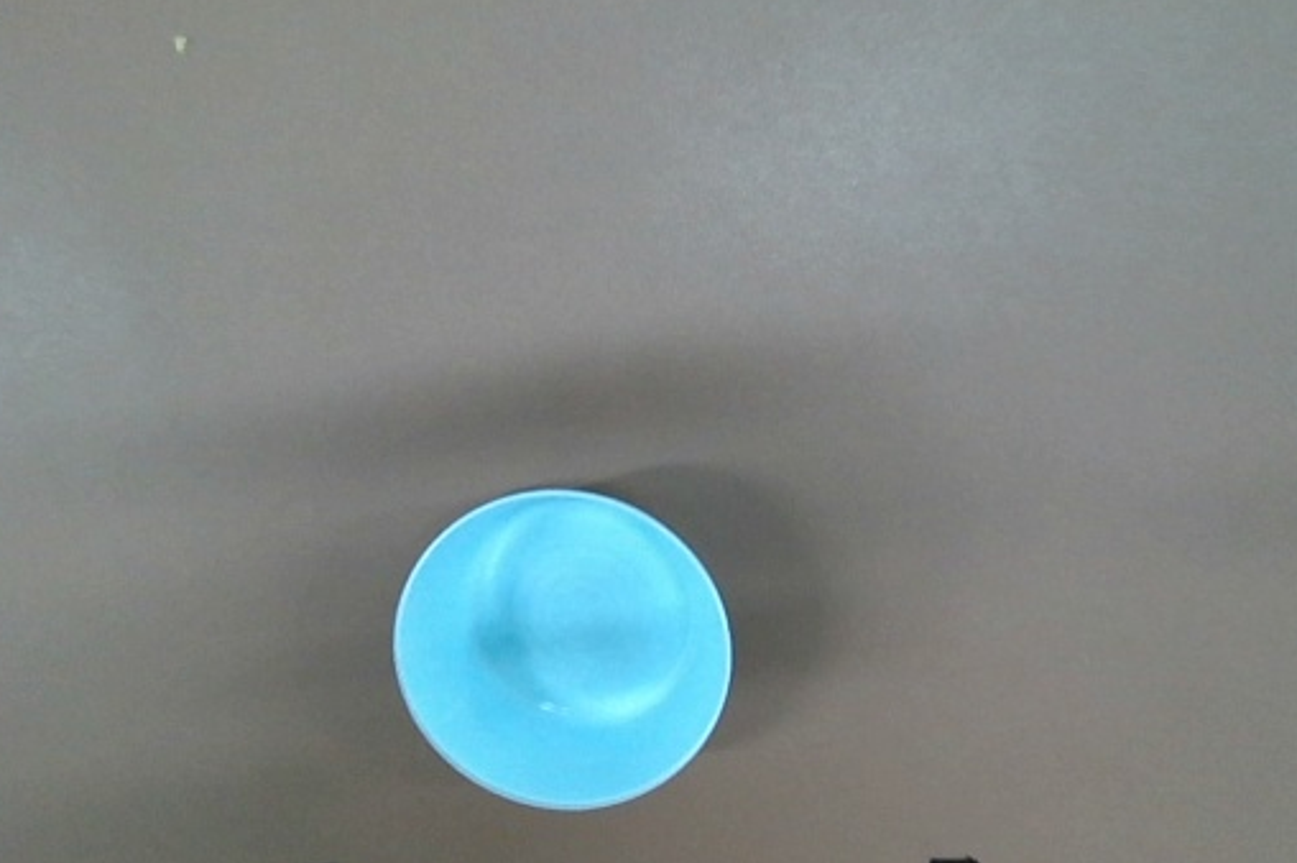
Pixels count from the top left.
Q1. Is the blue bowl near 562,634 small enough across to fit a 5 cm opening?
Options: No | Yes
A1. No

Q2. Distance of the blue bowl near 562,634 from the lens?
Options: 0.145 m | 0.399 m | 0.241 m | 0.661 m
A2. 0.399 m

